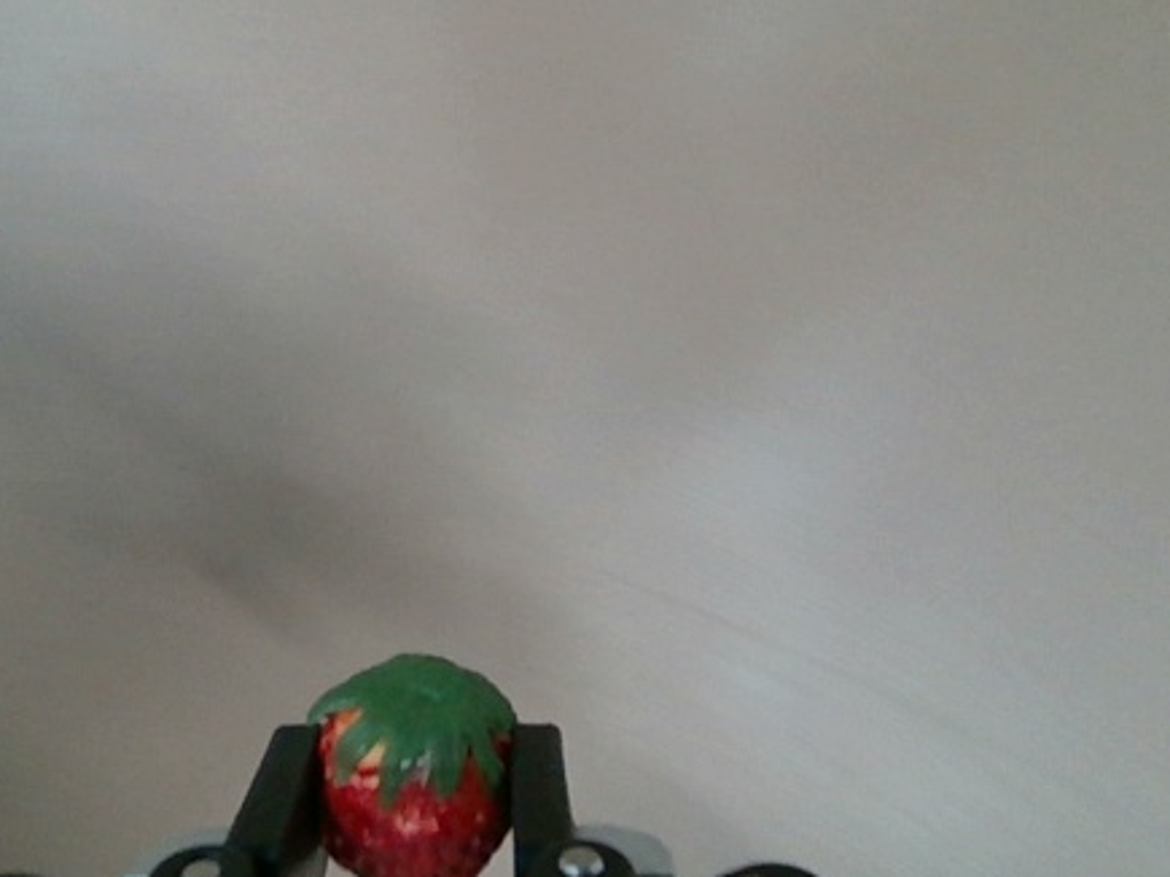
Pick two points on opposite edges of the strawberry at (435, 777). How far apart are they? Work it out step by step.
True span ≈ 2.4 cm
Endpoints: (325, 769), (504, 783)
Apparent span = sqrt((504 - 325)^2 + (783 - 769)^2) = 180 px
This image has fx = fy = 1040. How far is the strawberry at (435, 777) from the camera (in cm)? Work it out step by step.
Distance from the camera = focal length * true span / apparent span = 1040 * 2.4 / 180 = 13.9 cm
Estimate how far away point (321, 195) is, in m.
0.255
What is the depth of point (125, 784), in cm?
25.0
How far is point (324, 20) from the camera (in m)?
0.257
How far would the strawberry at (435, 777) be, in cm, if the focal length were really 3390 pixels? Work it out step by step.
Distance from the camera = focal length * true span / apparent span = 3390 * 2.4 / 180 = 45.2 cm
